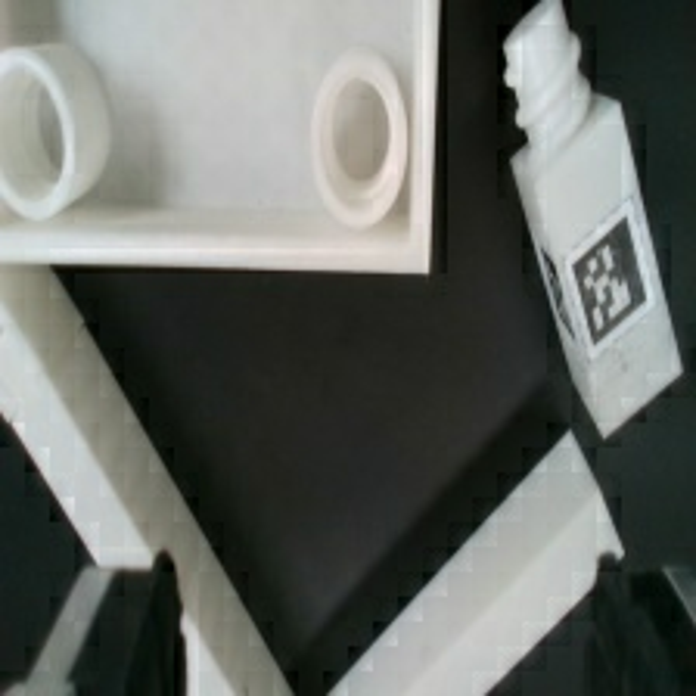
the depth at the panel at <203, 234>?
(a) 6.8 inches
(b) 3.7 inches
(a)
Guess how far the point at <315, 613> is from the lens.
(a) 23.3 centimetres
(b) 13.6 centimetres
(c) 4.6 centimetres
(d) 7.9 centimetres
(a)
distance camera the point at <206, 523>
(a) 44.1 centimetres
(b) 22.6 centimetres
(b)
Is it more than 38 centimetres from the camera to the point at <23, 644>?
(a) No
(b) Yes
(a)
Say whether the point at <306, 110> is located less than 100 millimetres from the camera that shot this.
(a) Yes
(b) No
(b)
